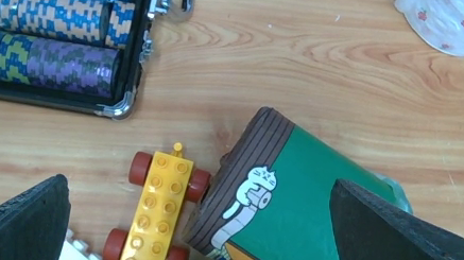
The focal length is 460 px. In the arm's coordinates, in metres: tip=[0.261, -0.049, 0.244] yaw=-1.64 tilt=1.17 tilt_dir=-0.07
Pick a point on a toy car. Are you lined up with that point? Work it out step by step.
Toy car: at (159, 215)
Spot straight below the gripper: (193, 227)
Offset right in the picture: about -0.025 m
Offset up in the picture: about 0.013 m
Picture right, in the arm's axes = (cos(yaw), sin(yaw)) = (cos(-1.64), sin(-1.64)) = (-0.069, -0.998)
Picture up, in the arm's axes = (-sin(yaw), cos(yaw)) = (0.998, -0.069)
Move = offset right * picture right + offset up * picture up = -0.025 * (-0.069, -0.998) + 0.013 * (0.998, -0.069) = (0.015, 0.024) m
Target = tip + move = (0.261, -0.049) + (0.015, 0.024) = (0.276, -0.025) m
Distance to move = sqrt(0.015^2 + 0.024^2) = 0.028 m
Lined up (within 0.02 m)? 0.028 >= 0.02, so no
